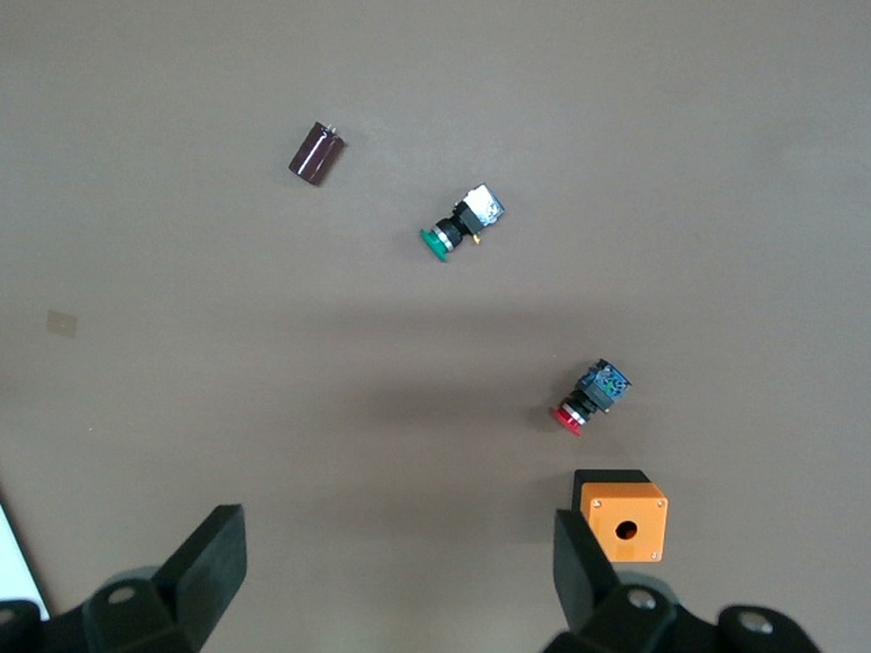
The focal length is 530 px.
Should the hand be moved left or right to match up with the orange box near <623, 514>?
Right
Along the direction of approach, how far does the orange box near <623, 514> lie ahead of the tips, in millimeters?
335 millimeters
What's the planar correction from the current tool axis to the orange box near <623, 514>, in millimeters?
Right 197 millimeters, down 165 millimeters
